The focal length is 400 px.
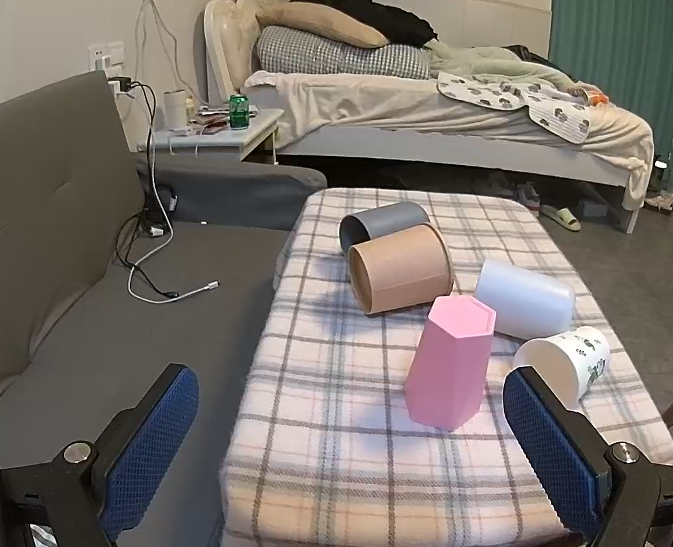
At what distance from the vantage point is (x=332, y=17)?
1631 millimetres

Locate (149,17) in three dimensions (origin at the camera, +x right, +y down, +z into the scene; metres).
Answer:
(-0.658, -0.877, 1.059)

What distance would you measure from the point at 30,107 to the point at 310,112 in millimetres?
1209

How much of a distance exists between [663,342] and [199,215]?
1.576 metres

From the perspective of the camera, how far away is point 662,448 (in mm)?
246

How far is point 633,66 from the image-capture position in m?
2.416

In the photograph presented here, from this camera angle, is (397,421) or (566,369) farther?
(397,421)

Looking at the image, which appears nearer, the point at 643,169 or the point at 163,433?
the point at 163,433

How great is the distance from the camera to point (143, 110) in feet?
3.816

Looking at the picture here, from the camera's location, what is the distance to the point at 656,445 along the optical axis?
251mm

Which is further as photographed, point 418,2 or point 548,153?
point 418,2

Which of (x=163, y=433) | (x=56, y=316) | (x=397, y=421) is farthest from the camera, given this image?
(x=56, y=316)

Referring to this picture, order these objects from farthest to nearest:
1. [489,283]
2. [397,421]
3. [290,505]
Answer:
1. [489,283]
2. [397,421]
3. [290,505]

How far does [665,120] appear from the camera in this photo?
2.565 metres

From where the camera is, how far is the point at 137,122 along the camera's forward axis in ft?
3.745

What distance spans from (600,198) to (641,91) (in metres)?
1.815

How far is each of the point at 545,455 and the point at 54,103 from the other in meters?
0.984

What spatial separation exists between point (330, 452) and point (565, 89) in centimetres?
208.9

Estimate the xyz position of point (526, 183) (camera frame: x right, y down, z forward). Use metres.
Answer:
(0.996, -0.467, 1.885)

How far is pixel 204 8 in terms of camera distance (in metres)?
1.417

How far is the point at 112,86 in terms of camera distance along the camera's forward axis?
2.900 feet

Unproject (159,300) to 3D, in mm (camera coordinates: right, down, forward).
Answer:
(-362, 56, 758)

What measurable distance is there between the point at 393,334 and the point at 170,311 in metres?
0.507
